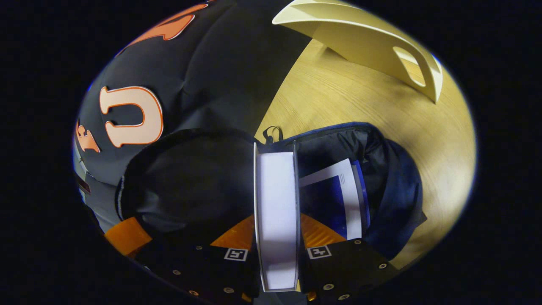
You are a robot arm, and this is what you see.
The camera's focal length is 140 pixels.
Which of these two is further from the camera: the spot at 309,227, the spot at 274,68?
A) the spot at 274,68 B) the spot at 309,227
A

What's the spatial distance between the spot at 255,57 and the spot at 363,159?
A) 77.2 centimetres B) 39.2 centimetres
B

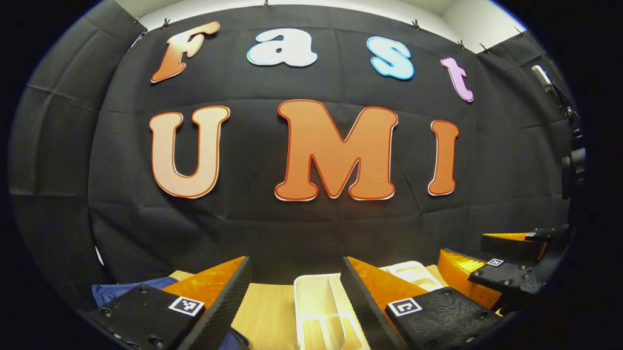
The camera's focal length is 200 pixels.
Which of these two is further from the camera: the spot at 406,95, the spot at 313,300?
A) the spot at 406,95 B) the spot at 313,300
A

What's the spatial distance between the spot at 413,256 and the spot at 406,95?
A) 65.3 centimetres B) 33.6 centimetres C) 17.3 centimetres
A

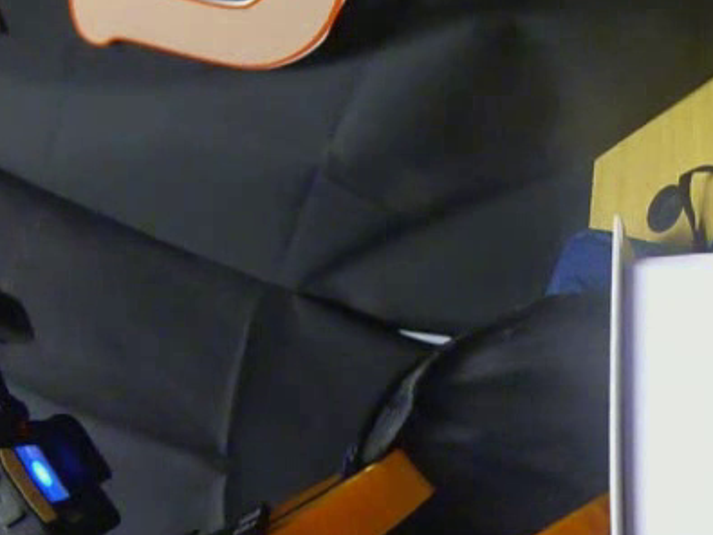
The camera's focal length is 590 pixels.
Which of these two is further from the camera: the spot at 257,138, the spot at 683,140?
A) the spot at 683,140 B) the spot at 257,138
B

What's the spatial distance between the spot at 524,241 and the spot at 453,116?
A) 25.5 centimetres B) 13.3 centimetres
A

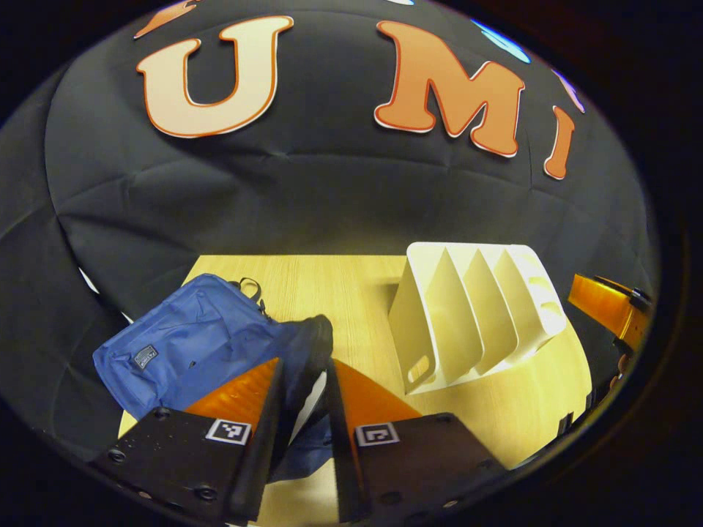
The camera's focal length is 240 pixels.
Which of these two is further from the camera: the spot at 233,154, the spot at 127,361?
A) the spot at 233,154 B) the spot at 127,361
A

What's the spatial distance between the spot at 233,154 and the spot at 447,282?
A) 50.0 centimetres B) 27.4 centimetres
A

